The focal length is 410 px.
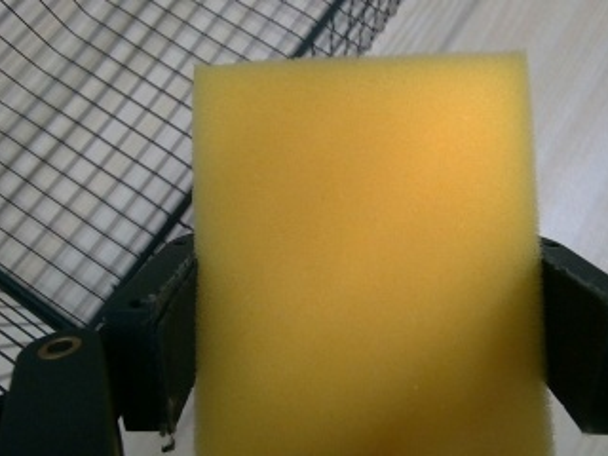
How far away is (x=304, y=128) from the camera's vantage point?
0.265 ft

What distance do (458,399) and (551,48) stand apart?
0.719 ft

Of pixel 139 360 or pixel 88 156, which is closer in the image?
pixel 139 360

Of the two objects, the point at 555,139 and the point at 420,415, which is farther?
the point at 555,139

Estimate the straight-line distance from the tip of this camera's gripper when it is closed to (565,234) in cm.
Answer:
14.5

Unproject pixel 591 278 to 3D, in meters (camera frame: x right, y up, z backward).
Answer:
(0.052, -0.009, -0.072)

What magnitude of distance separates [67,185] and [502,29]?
0.246 metres

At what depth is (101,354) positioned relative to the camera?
6.4 cm

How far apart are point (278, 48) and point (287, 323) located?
18.5 cm

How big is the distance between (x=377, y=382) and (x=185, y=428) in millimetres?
146

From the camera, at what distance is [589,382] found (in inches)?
2.70

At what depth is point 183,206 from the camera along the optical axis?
209 millimetres

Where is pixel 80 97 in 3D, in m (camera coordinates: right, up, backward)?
(-0.118, 0.069, -0.224)

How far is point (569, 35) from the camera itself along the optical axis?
0.218m

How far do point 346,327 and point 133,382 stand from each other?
0.038 meters

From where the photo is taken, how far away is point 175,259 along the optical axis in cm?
8.4

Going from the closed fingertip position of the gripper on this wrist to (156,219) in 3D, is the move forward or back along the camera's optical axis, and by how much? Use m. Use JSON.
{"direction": "forward", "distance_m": 0.097}

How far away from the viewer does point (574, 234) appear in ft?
0.653

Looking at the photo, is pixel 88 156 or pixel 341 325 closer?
pixel 341 325

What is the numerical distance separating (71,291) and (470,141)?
7.75 inches

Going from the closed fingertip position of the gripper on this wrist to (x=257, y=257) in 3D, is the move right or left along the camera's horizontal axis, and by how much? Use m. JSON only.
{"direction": "left", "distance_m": 0.024}

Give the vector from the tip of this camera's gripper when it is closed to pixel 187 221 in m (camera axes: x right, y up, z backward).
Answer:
(-0.073, 0.011, -0.095)

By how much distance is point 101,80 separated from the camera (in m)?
0.225

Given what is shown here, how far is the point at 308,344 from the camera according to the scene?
79mm

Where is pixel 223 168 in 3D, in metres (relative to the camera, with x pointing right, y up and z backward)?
(-0.016, 0.012, -0.082)
